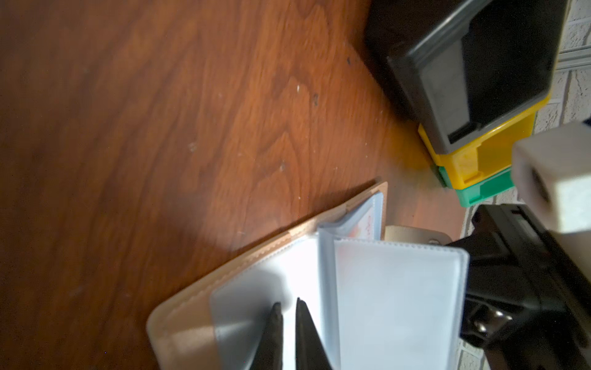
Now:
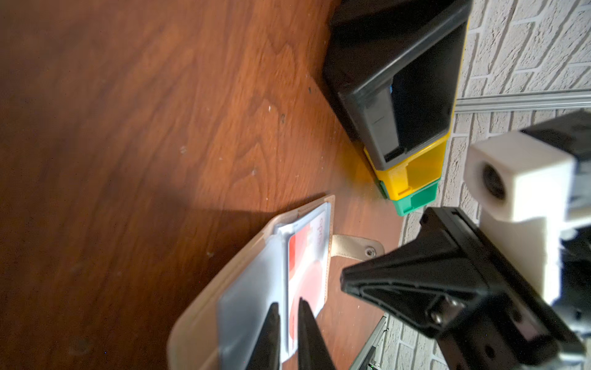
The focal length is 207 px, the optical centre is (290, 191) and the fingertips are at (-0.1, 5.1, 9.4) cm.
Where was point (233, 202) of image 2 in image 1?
[258, 205]
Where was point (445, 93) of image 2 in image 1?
[543, 42]
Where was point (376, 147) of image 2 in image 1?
[437, 125]
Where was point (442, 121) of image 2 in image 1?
[535, 83]
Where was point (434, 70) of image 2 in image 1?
[527, 10]
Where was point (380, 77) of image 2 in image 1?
[448, 26]
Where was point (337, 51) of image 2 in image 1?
[384, 5]
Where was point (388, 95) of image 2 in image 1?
[458, 52]
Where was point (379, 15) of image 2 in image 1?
out of view
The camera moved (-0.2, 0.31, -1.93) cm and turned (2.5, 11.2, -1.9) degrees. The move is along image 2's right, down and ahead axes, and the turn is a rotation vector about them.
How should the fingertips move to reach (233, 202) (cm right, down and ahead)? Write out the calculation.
In image 1: (258, 205)
Lens distortion: small
With the camera's turn undone = (258, 205) rotated by (-2.5, -11.2, 1.9) degrees = (214, 213)
Shift in x = 214 − 233 = -19 px
Pixels from centre = 214 − 290 = -76 px
Depth = (focal length × move right − pixels from centre × move ahead) / shift = (207 × (-0.2) − (-76) × (-1.93)) / (-19) = (-41.4 − 146.68) / (-19) = -188.08 / (-19) = 9.9 cm
Right of the camera = (x − centre x) × depth / focal length = (233 − 290) × 9.9 / 207 = -2.7 cm
Down from the camera = (y − centre y) × depth / focal length = (202 − 191) × 9.9 / 207 = 0.5 cm
From the fingertips = (right, down, depth) − fingertips = (-2.7, 0.5, 9.9) − (-0.1, 5.1, 9.4) = (-2.6, -4.6, 0.5) cm
If I closed now, would that point be between the fingertips? no
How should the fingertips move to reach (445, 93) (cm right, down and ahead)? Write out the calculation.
In image 1: (543, 42)
Lens distortion: small
With the camera's turn undone = (543, 42) rotated by (-2.5, -11.2, 1.9) degrees = (460, 86)
Shift in x = 460 − 445 = 15 px
Pixels from centre = 460 − 290 = 170 px
Depth = (focal length × move right − pixels from centre × move ahead) / shift = (207 × (-0.2) − 170 × (-1.93)) / 15 = (-41.4 − (-328.1)) / 15 = 286.7 / 15 = 19.1 cm
Right of the camera ≈ 14.4 cm
Down from the camera ≈ -8.5 cm
From the fingertips = (right, down, depth) − fingertips = (14.4, -8.5, 19.1) − (-0.1, 5.1, 9.4) = (14.5, -13.6, 9.7) cm
If I closed now, would that point be between the fingertips? no
